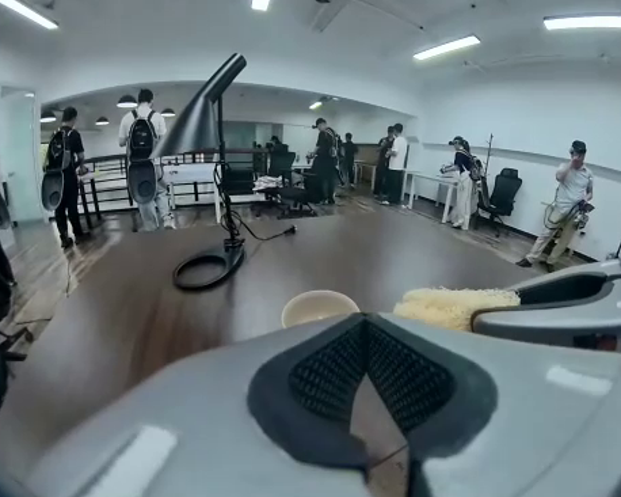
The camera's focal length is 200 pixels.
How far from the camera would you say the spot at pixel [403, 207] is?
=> 3.76 meters
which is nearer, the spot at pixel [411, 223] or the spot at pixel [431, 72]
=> The spot at pixel [411, 223]
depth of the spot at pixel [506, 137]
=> 2.06 meters
